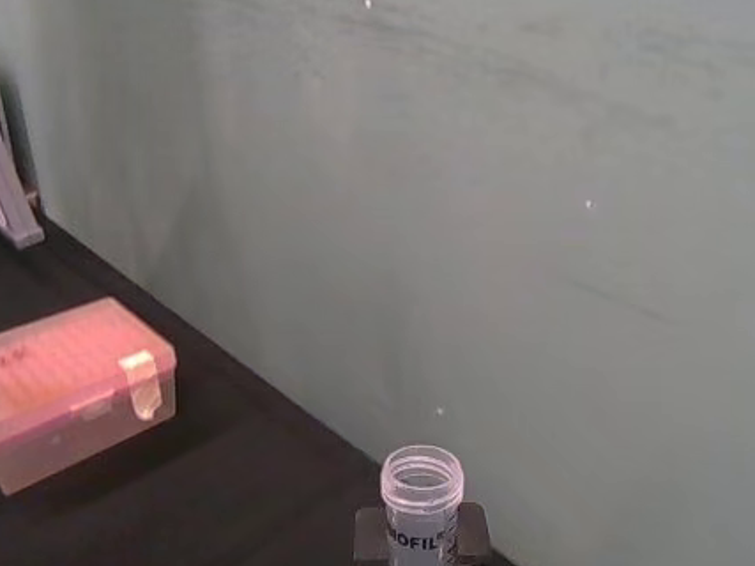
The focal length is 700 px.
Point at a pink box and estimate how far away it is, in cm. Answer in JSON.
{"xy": [43, 393], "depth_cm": 39.0}
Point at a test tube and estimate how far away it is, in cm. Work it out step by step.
Pixel: (428, 513)
Edge pixels: (389, 558), (455, 558)
Apparent size = 455 - 389 = 66 px
True size ≈ 1.4 cm
Depth = focal length * true size / apparent size = 700 * 1.4 / 66 = 14.8 cm
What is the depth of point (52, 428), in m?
0.392
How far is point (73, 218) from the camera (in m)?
1.521
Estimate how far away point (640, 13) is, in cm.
57.9
